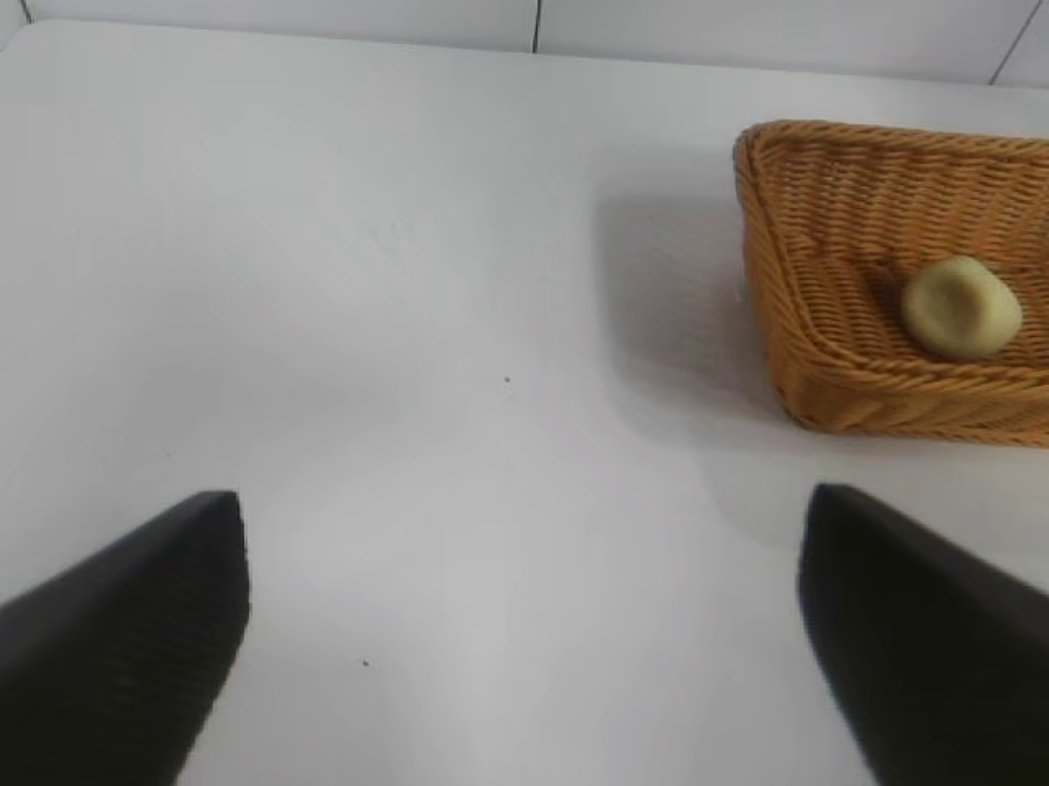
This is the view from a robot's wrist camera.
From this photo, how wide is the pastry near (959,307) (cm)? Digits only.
6.3

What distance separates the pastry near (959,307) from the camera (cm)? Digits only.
47.5

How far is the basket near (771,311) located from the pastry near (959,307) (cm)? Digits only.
12.6

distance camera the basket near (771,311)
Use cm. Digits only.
42.8

